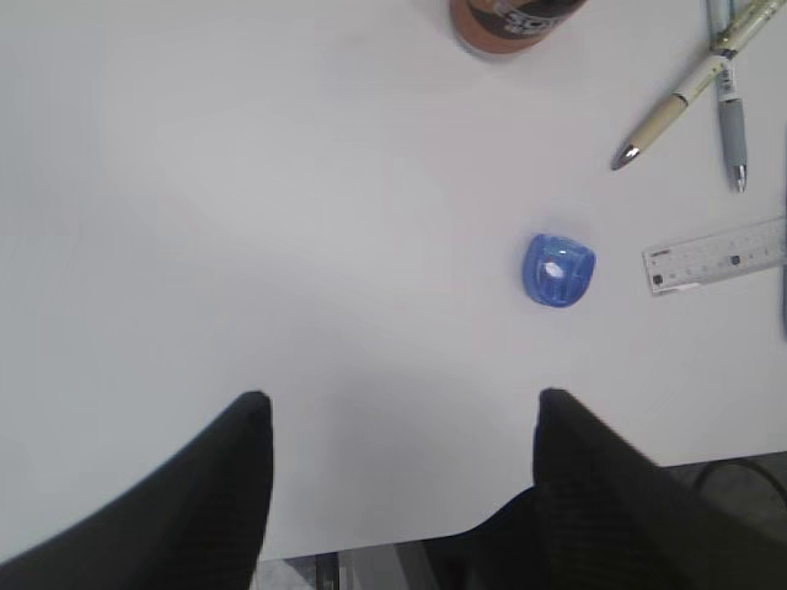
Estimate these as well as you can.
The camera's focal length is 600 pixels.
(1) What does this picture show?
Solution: It shows a white tabletop seen from above with a few stationery items and a brown container on it, framed by two dark gripper fingers.
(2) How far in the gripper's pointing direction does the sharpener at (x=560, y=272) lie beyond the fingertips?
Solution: approximately 22.1 centimetres
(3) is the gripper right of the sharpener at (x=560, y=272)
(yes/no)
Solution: no
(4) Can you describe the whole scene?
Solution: A mostly bare white table is seen from above, with two crossed pens, a ruler, a small translucent blue object and the base of a brown container toward the top and right. Two dark, blurry gripper fingers reach in from the bottom corners. Past the table's front edge, part of the floor and some dark items can be seen.
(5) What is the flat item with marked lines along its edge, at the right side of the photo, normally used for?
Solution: Measuring and drawing straight lines
